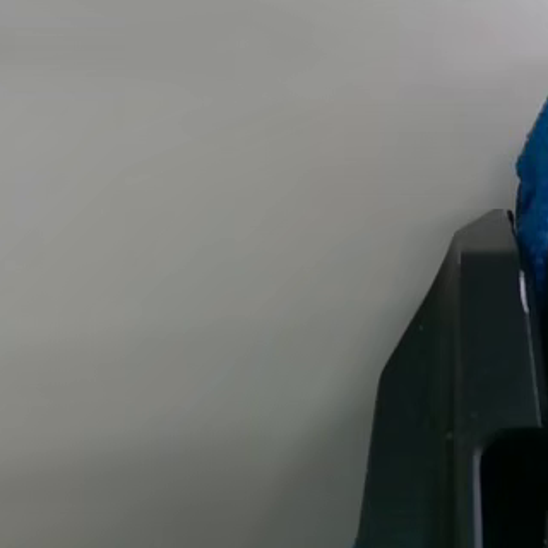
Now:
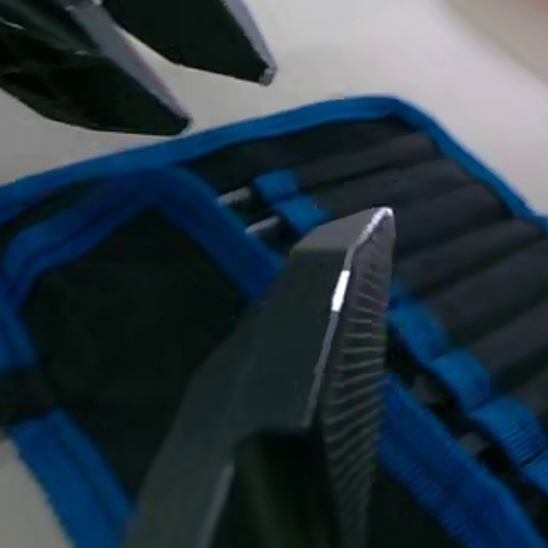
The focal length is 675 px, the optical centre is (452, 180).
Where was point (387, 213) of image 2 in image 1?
on the gripper
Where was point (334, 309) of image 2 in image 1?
on the gripper
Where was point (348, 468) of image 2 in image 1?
on the gripper
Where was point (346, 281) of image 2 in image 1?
on the gripper
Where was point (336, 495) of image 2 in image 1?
on the gripper
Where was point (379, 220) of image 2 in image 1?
on the gripper
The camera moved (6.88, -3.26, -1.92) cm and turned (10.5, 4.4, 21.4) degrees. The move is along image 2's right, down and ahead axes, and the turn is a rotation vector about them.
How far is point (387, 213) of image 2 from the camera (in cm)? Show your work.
Same point in image 1: it moves with the camera, so can't triangulate
Depth by eye ~ 9.5 cm
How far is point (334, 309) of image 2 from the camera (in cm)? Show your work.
Same point in image 1: it moves with the camera, so can't triangulate
Depth by eye ~ 6.7 cm
